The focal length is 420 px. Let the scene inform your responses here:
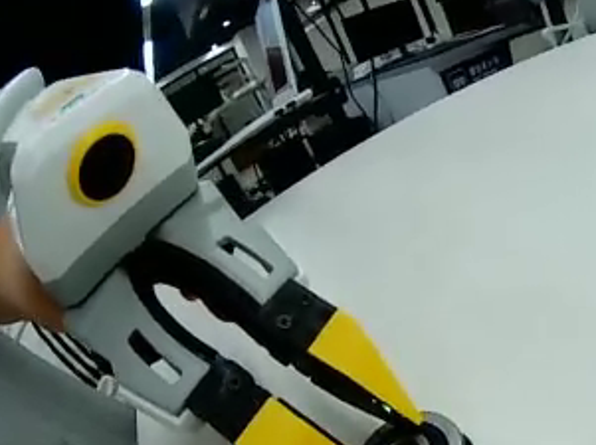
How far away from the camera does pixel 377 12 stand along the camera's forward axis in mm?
2523

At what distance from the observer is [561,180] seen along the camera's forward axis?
26.0cm

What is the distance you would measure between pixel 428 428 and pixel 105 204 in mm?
135

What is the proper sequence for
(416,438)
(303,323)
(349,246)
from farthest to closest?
(349,246), (303,323), (416,438)

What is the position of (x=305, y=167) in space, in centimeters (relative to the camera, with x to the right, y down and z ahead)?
(5.3, -45.2, 345.1)

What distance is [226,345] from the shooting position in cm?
31.6

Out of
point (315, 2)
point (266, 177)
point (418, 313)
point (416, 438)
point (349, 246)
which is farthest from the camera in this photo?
point (315, 2)

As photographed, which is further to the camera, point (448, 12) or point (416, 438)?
point (448, 12)

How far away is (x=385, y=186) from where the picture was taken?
0.44 meters

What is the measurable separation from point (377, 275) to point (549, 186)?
0.14 meters

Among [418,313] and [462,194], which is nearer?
[418,313]

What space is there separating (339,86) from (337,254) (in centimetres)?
57.0

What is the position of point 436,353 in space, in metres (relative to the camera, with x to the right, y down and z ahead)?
(0.064, 0.062, 0.183)

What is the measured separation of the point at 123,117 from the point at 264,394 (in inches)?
4.03

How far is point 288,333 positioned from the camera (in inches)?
5.70

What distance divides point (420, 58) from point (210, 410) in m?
2.26

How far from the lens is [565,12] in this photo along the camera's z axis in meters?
1.89

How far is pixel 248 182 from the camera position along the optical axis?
3.86 m

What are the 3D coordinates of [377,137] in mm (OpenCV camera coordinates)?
(127, -144, 688)

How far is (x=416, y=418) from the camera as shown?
0.13m

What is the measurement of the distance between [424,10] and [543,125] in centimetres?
384.2

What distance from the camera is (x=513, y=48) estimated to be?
197.1 cm

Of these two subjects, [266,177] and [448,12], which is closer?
[448,12]
